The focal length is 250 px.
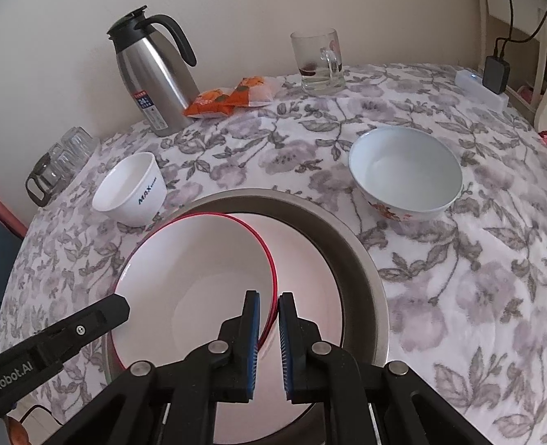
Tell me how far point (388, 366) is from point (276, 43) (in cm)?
58.9

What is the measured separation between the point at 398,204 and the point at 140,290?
24.3 centimetres

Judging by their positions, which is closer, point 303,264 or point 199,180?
point 303,264

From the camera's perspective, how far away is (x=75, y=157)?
50.3 cm

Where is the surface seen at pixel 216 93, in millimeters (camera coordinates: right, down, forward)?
(-107, -249, 433)

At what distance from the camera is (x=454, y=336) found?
0.518 ft

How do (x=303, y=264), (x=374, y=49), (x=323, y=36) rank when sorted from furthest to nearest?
(x=374, y=49) > (x=323, y=36) > (x=303, y=264)

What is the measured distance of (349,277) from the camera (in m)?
0.16

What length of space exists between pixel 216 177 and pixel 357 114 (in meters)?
0.23

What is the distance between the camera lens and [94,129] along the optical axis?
0.60 m

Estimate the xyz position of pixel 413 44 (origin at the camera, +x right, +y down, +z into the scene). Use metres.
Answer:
(0.328, -0.415, 0.411)

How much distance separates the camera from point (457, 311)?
0.17 meters

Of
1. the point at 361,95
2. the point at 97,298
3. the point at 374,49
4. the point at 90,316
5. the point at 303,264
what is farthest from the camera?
the point at 374,49

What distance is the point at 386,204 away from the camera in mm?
191

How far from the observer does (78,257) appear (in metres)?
0.34

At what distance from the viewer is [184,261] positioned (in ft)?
0.58

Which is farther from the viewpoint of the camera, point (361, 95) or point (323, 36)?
point (361, 95)

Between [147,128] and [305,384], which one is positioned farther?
[147,128]

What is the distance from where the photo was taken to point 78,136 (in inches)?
20.27

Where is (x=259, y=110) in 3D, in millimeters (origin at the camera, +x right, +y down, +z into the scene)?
(-23, -196, 411)

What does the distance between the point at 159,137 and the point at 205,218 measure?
423mm

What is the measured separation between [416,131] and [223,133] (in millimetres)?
288

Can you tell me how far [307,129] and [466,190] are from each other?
0.23 metres
